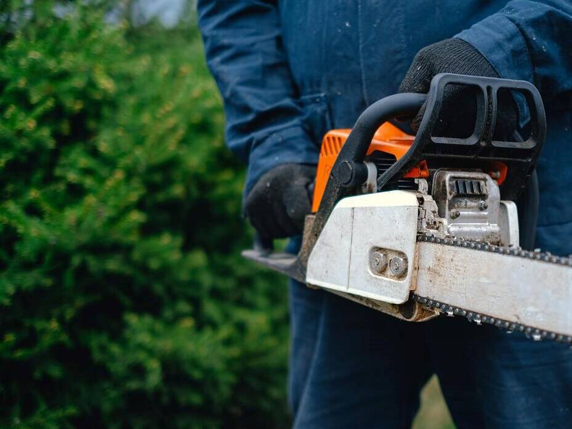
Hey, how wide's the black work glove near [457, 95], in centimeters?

11.6 cm

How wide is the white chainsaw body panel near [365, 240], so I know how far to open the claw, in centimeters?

13.2 cm

